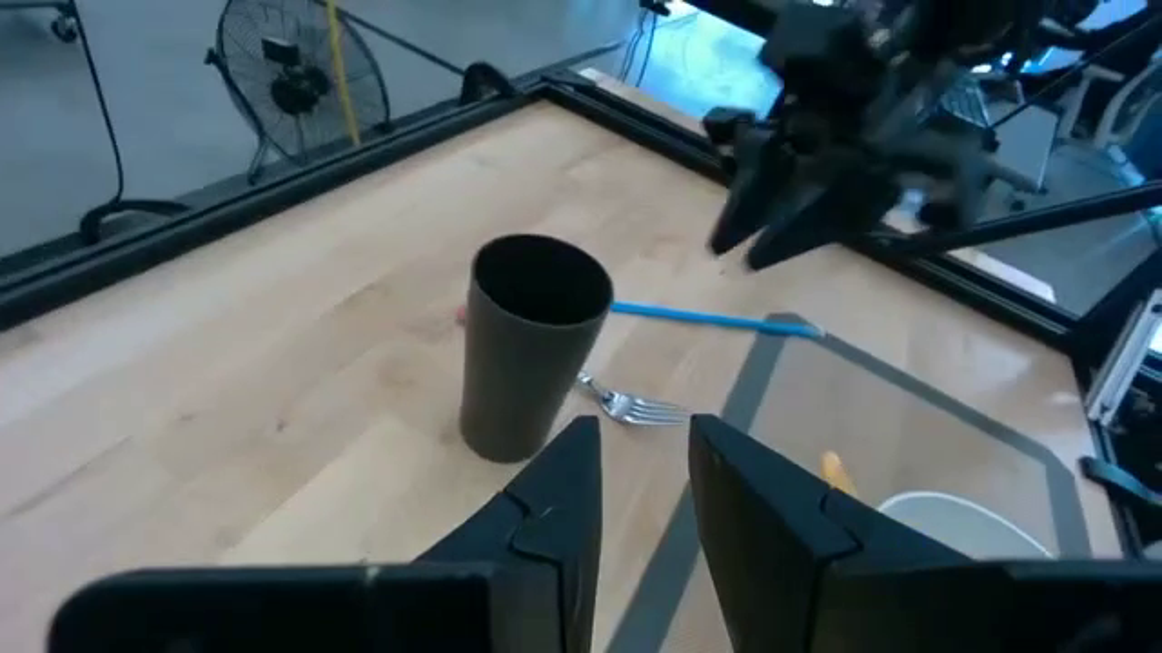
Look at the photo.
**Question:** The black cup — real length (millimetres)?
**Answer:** 141

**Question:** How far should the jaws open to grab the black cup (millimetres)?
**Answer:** 64

